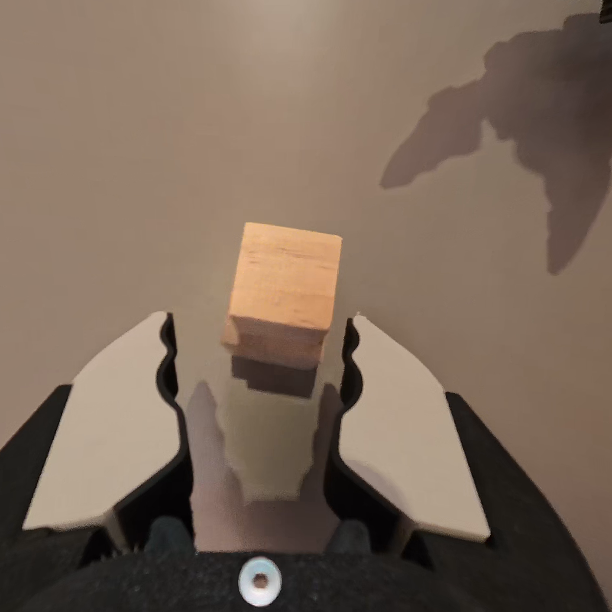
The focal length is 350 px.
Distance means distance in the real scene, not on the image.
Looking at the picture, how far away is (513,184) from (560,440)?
0.554 ft

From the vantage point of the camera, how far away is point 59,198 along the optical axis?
22.7cm

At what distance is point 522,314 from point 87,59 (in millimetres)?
352

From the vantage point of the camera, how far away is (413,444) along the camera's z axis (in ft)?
0.250

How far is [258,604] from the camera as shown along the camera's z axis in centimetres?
4.3

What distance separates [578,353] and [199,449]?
0.241 metres

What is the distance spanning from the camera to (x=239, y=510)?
18.8 centimetres

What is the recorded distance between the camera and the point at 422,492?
66mm

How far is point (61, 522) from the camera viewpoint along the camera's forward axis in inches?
2.01

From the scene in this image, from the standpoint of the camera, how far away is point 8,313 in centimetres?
20.2

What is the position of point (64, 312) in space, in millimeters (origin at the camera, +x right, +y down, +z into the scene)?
(-156, 4, 206)

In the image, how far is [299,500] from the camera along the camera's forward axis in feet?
0.635

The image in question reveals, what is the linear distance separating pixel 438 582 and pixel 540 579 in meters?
0.019

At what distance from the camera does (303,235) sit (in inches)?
5.57

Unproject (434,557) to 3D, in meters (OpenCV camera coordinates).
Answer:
(0.020, 0.041, 0.055)

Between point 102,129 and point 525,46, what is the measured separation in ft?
1.028

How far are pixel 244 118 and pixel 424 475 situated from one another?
0.261 meters

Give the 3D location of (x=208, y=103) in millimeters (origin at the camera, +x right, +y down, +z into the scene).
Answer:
(-73, -143, 259)
